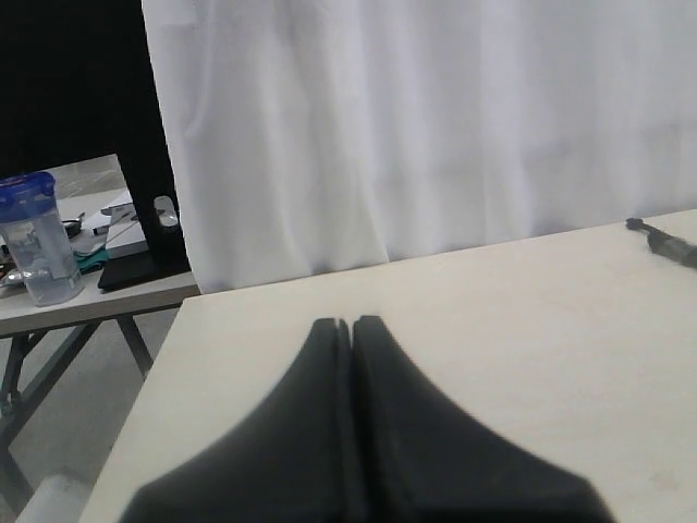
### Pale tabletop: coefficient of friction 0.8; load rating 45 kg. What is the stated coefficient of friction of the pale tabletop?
The stated coefficient of friction of the pale tabletop is 0.8.

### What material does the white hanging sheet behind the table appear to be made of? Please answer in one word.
Fabric

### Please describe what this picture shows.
The picture shows dark gripper fingers over a pale, mostly empty tabletop, with a white curtain behind it and a second table holding assorted items at the left.

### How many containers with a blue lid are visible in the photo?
There is one container with a blue lid.

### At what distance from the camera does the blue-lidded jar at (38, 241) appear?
approximately 77.5 cm

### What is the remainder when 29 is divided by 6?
The remainder when 29 is divided by 6 is 5.

